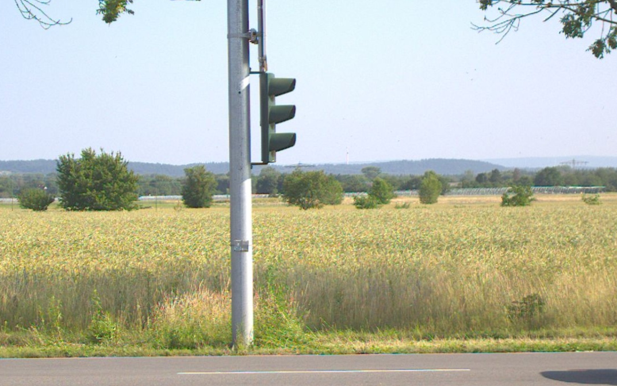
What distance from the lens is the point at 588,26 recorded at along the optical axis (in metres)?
38.5

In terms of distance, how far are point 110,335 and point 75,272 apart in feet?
33.8

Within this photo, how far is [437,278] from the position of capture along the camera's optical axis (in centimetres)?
3548

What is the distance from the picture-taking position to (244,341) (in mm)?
25108

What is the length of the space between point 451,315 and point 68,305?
21.7ft

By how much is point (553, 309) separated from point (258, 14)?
10.7 meters

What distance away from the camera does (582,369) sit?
20293 mm

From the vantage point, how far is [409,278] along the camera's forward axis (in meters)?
38.8

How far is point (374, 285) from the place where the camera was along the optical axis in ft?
123

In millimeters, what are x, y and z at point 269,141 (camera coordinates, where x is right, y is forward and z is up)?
(-500, 25115, 645)

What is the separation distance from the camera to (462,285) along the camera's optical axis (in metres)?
37.1

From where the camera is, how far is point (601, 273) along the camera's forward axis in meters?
38.3

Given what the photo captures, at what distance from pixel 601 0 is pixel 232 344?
16200 millimetres

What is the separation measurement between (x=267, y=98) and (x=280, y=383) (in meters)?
7.20

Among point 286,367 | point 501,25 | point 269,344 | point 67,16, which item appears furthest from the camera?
point 501,25

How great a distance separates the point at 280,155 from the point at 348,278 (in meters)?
12.7

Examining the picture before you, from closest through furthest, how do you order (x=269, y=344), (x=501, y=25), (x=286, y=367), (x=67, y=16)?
(x=286, y=367) → (x=269, y=344) → (x=67, y=16) → (x=501, y=25)

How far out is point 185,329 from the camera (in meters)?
27.0

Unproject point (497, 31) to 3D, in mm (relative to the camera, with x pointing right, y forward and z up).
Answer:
(3289, 34536, 2785)

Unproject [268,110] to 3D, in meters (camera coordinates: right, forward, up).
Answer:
(-0.51, 25.08, 1.04)

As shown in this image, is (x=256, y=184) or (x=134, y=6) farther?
(x=134, y=6)

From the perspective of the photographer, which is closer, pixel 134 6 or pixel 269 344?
pixel 269 344
